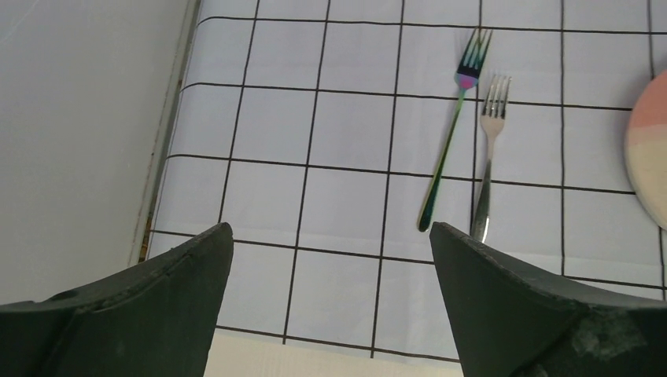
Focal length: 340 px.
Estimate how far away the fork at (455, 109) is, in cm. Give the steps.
True size ≈ 21.8 cm
Edges: (417, 225), (482, 30)
Size in pixels = √((482 − 417)² + (225 − 30)²) = 206 px
Depth = focal length × true size / size in pixels = 340 × 21.8 / 206 = 36.0 cm
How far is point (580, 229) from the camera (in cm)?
31.0
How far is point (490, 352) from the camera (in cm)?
9.4
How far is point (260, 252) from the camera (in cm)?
33.5
